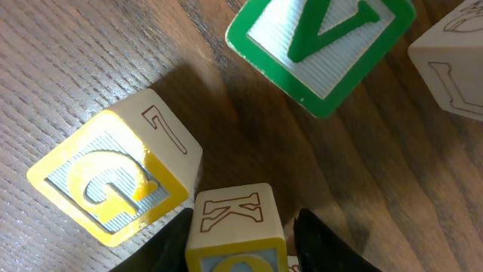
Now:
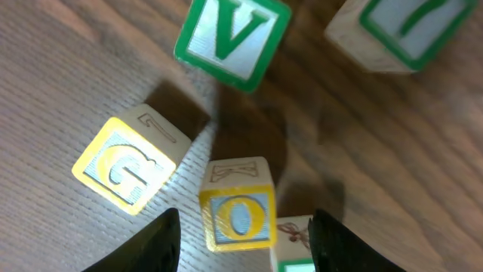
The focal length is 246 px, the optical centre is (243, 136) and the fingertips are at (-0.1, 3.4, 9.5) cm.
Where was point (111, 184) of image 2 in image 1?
[86, 202]
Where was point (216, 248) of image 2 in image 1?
out of view
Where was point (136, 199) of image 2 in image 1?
[121, 227]
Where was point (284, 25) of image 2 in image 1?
[397, 34]
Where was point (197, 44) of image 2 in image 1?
[264, 31]
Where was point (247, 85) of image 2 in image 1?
[320, 106]
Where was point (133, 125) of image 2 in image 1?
[135, 123]
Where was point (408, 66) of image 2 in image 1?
out of view
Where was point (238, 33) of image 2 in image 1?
[331, 29]
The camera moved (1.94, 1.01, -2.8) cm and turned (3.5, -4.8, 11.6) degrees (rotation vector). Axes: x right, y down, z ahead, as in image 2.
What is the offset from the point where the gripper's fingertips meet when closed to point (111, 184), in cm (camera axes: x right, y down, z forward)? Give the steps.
In image 1: (86, 202)
Lens distortion: small
Corrected for the turn = (86, 202) rotated by (-3.5, 4.8, -11.6) degrees = (128, 243)
Disparity in y = 243 - 184 = 59 px
Pixels from centre = 243 - 136 = 107 px
Depth = (focal length × move down - pixels from centre × move ahead) / disparity = (246 × 1.01 - 107 × (-2.8)) / 59 = (248.46 - (-299.6)) / 59 = 548.06 / 59 = 9.3 cm
Right of the camera = (x - centre x) × depth / focal length = (111 - 243) × 9.3 / 246 = -5.0 cm
Down from the camera = (y - centre y) × depth / focal length = (184 - 136) × 9.3 / 246 = 1.8 cm
From the fingertips = (right, down, depth) - fingertips = (-5.0, 1.8, 9.3) - (-0.1, 3.4, 9.5) = (-4.9, -1.6, -0.2) cm
Between the fingers? maybe
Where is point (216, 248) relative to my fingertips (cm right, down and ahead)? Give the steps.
In image 1: out of view, so can't triangulate
Estimated depth ≈ 10.2 cm
Right of the camera = (x - centre x) × depth / focal length = (216 - 243) × 10.2 / 246 = -1.1 cm
Down from the camera = (y - centre y) × depth / focal length = (248 - 136) × 10.2 / 246 = 4.6 cm
From the fingertips = (right, down, depth) - fingertips = (-1.1, 4.6, 10.2) - (-0.1, 3.4, 9.5) = (-1.0, 1.2, 0.7) cm
Between the fingers? maybe
